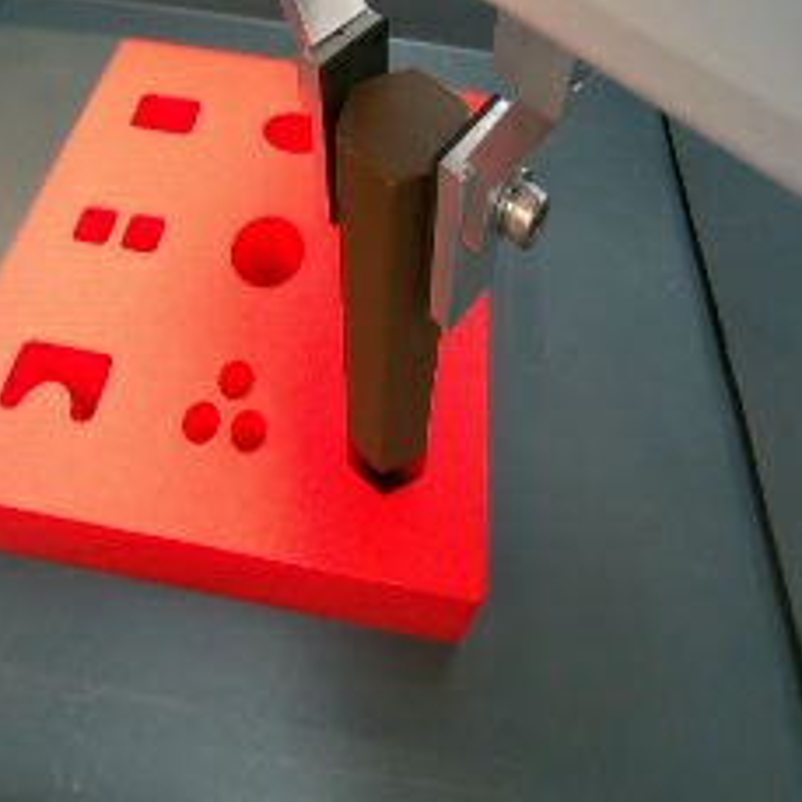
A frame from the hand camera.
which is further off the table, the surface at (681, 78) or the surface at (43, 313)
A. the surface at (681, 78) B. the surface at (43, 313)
A
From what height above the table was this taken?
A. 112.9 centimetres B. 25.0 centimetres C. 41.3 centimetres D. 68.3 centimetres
B
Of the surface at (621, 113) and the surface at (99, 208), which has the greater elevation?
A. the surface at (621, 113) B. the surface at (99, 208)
B
